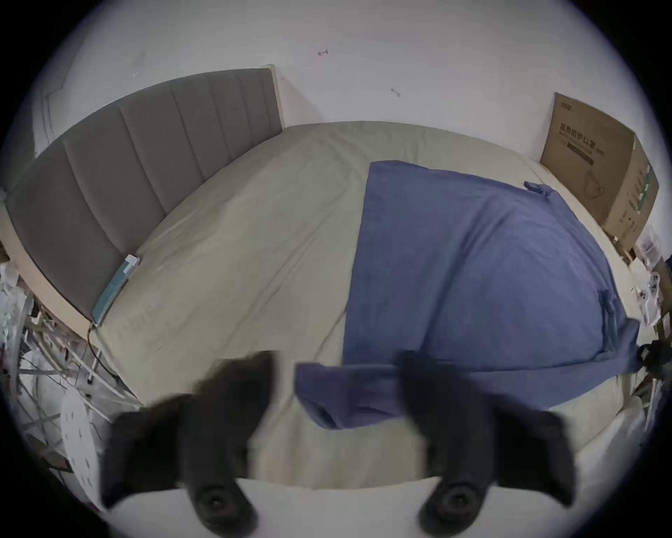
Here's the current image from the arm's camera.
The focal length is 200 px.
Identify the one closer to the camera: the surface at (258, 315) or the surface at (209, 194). the surface at (258, 315)
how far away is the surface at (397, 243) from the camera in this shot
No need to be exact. 9in
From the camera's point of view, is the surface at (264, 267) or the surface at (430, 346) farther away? the surface at (264, 267)
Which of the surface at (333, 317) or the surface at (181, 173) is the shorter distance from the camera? the surface at (333, 317)
